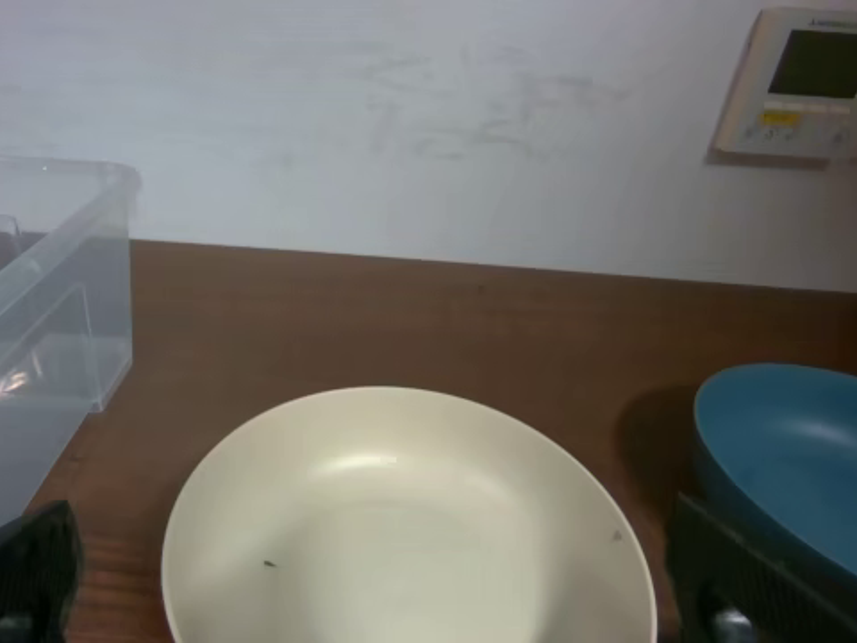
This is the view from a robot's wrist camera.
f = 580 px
Question: How far ahead of the fingertips is the blue bowl at column 815, row 436, measured along the gripper's pointing direction in centimetres? Digits only.
Answer: 25.2

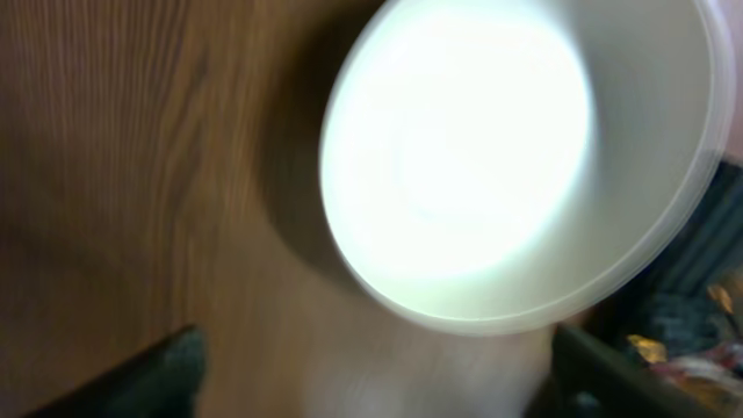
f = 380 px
Question: How far ahead of the fingertips is the white bowl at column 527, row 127, measured along the gripper's pointing direction in centimetres? Digits only.
Answer: 16.4

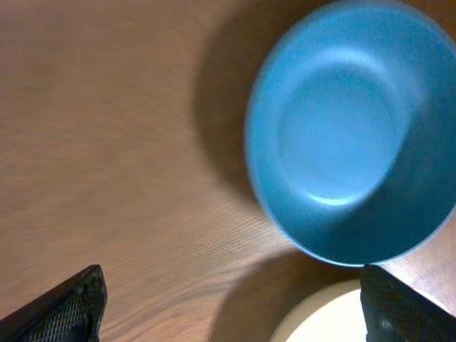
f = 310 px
Question: How far ahead of the fingertips is the blue bowl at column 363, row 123, measured along the gripper's pointing direction in centimetres? Digits only.
Answer: 20.7

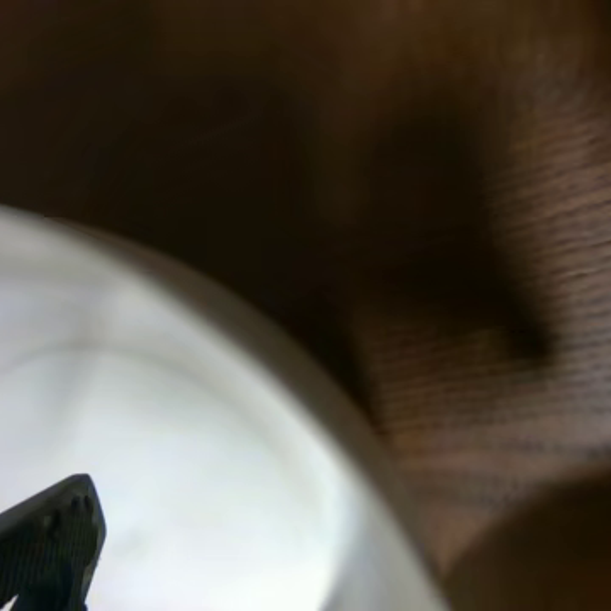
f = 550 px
Question: How far ahead of the fingertips is the white bowl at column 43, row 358, measured along the gripper's pointing direction in centimetres? Digits only.
Answer: 5.8

